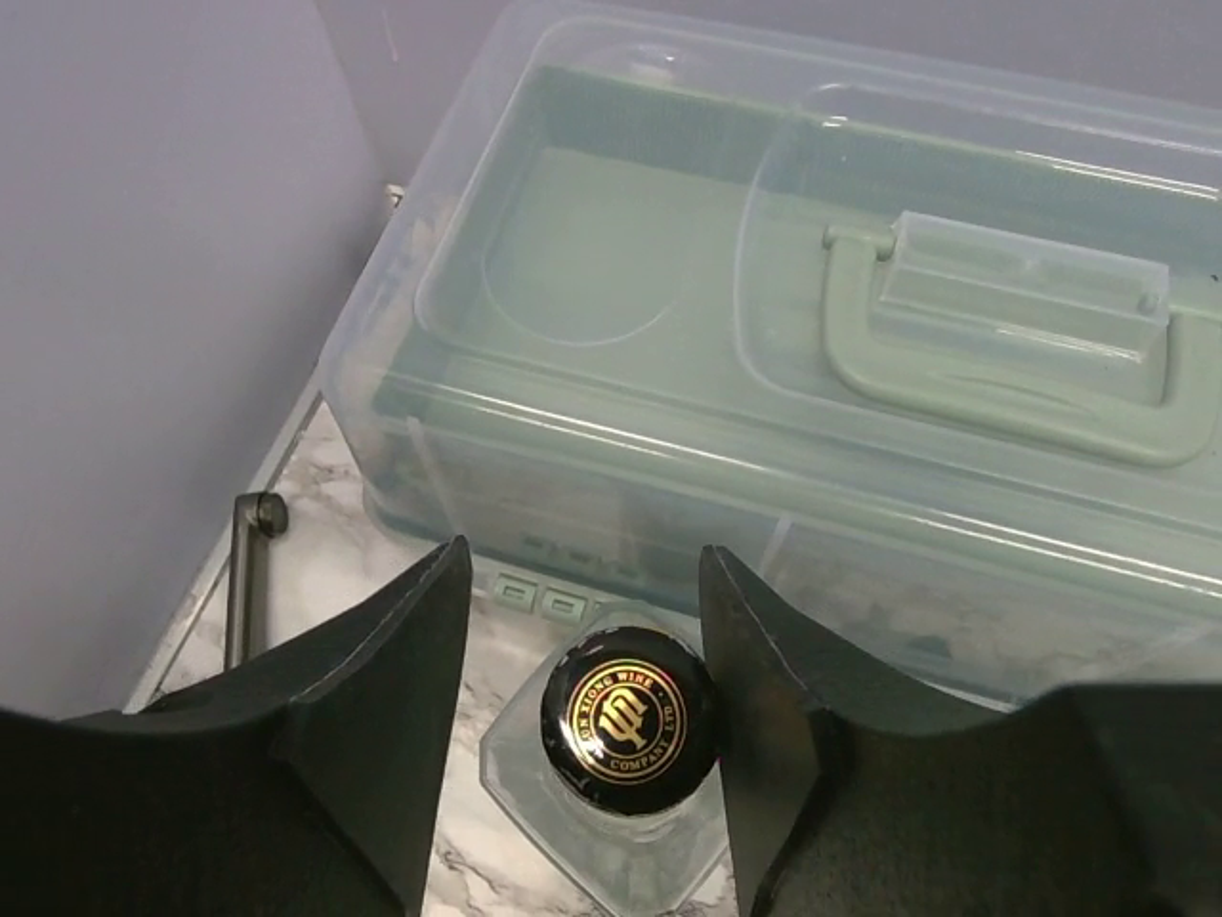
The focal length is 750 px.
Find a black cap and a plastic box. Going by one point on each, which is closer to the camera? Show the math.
Black cap: at (631, 702), depth ≈ 11.4 cm
Plastic box: at (863, 319), depth ≈ 22.2 cm
Compare the depths: 11.4 < 22.2
Closer: black cap
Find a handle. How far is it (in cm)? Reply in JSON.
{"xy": [965, 390], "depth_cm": 21.4}
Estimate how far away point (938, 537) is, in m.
0.200
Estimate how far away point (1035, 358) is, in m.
0.218
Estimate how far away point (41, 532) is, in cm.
32.6
